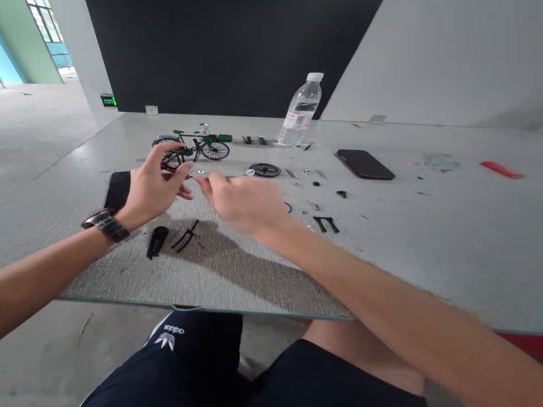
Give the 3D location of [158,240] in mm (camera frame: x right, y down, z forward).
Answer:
(-161, 75, 284)

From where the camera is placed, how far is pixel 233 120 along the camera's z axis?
73.7 cm

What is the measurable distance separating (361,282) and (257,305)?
4.42 inches

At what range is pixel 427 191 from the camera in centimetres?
56.7

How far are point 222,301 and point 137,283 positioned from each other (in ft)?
0.348

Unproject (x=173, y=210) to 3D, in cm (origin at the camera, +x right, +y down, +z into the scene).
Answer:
(-16.5, 1.8, 33.9)

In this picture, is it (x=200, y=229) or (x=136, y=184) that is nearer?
(x=136, y=184)

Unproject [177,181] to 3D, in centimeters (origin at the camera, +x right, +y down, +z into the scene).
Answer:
(-12.8, -4.1, 27.3)

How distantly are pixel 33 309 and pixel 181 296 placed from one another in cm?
15.7

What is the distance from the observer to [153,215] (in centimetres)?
24.6

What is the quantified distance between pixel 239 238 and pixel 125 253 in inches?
6.55

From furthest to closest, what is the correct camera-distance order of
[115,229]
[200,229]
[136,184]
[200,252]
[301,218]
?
[301,218] → [200,229] → [200,252] → [136,184] → [115,229]

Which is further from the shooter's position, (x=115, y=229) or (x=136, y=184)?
(x=136, y=184)

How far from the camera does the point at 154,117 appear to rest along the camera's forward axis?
69.1 cm

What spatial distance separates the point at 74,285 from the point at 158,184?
0.193 meters

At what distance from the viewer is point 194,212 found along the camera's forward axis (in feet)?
1.136

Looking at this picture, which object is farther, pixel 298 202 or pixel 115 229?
pixel 298 202

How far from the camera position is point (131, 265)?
24.6 cm

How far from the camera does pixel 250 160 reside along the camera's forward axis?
0.526 metres

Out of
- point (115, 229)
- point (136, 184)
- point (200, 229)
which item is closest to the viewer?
point (115, 229)

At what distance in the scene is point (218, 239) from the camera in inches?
12.47

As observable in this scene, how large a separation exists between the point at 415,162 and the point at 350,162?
188mm

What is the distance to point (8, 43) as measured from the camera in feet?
6.741
